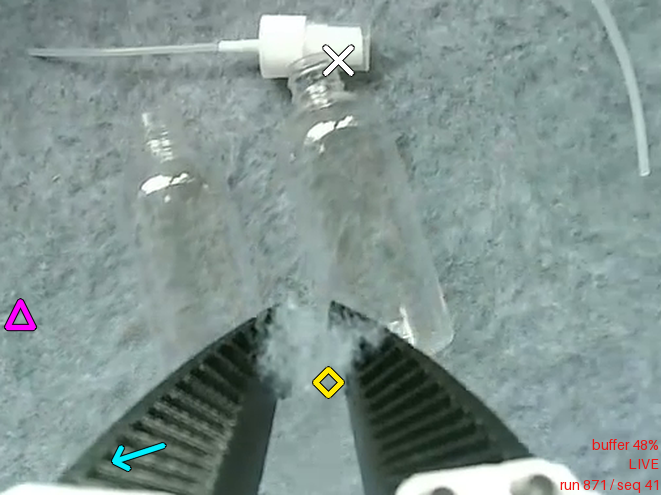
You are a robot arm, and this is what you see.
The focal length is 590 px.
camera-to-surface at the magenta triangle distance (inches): 10
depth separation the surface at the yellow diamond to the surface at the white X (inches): 4
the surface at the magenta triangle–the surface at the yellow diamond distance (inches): 8
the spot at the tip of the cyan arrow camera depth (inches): 3
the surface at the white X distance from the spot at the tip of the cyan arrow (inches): 7
